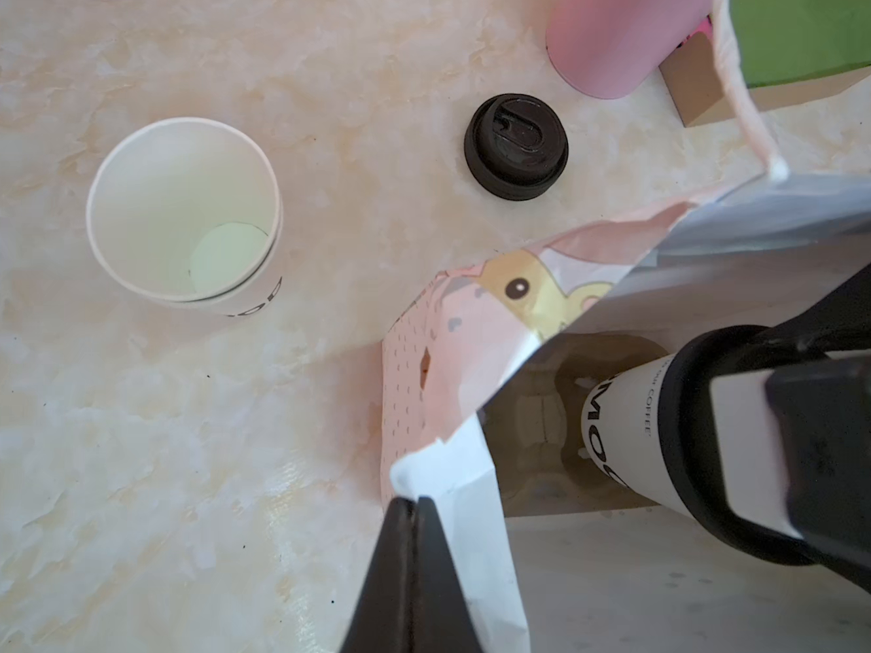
width (the black lid) - 86 millimetres
